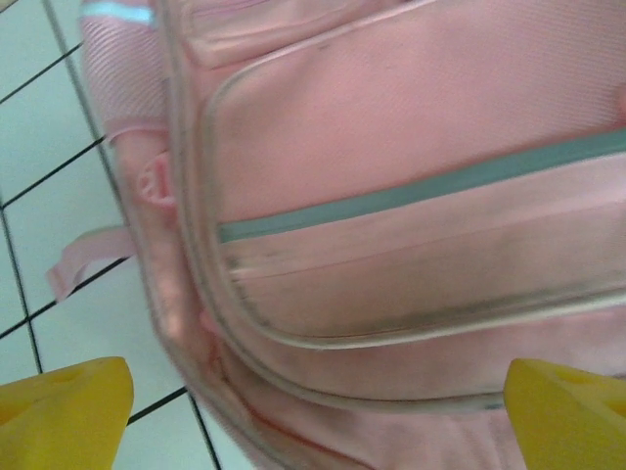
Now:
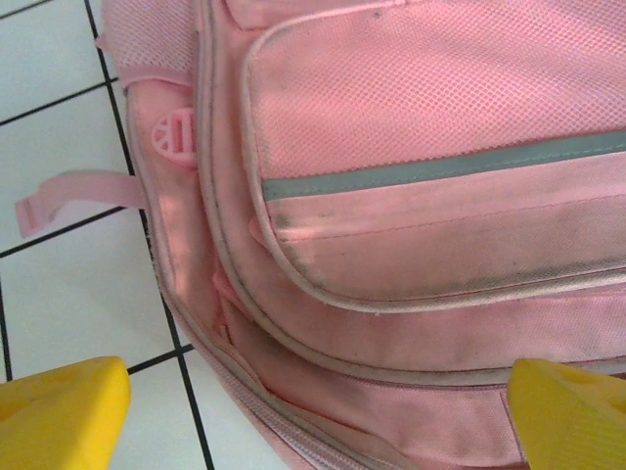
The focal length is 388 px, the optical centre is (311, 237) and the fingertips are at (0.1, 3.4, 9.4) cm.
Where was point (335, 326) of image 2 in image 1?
[306, 360]
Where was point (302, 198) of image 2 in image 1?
[252, 239]
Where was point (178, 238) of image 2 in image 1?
[168, 281]
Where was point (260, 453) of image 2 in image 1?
out of view
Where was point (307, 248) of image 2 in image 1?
[256, 287]
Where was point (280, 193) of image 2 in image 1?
[232, 235]
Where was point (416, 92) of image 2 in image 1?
[358, 125]
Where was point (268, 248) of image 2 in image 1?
[224, 288]
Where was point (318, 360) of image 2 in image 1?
[296, 392]
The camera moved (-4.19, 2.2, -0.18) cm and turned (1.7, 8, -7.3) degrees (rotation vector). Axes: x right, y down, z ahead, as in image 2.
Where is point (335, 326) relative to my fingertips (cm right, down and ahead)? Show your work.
In image 1: (306, 360)
Lens distortion: small
Without the rotation = (306, 360) rotated by (-1.7, -8, 7.3) degrees = (234, 369)
Disparity in x = 234 − 335 = -101 px
Pixels from centre = 234 − 311 = -77 px
Depth = (focal length × move right − pixels from centre × move ahead) / disparity = (388 × (-4.19) − (-77) × (-0.18)) / (-101) = (-1625.72 − 13.86) / (-101) = -1639.58 / (-101) = 16.2 cm
Right of the camera = (x − centre x) × depth / focal length = (335 − 311) × 16.2 / 388 = 1.0 cm
Down from the camera = (y − centre y) × depth / focal length = (326 − 237) × 16.2 / 388 = 3.7 cm
From the fingertips = (right, down, depth) − fingertips = (1.0, 3.7, 16.2) − (0.1, 3.4, 9.4) = (0.9, 0.3, 6.8) cm
Between the fingers? no
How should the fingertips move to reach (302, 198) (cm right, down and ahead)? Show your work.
In image 1: (252, 239)
Lens distortion: small
Without the rotation = (252, 239) rotated by (-1.7, -8, 7.3) degrees = (195, 239)
Disparity in x = 195 − 302 = -107 px
Pixels from centre = 195 − 311 = -116 px
Depth = (focal length × move right − pixels from centre × move ahead) / disparity = (388 × (-4.19) − (-116) × (-0.18)) / (-107) = (-1625.72 − 20.88) / (-107) = -1646.6 / (-107) = 15.4 cm
Right of the camera = (x − centre x) × depth / focal length = (302 − 311) × 15.4 / 388 = -0.4 cm
Down from the camera = (y − centre y) × depth / focal length = (198 − 237) × 15.4 / 388 = -1.5 cm
From the fingertips = (right, down, depth) − fingertips = (-0.4, -1.5, 15.4) − (0.1, 3.4, 9.4) = (-0.5, -4.9, 6.0) cm
Between the fingers? no
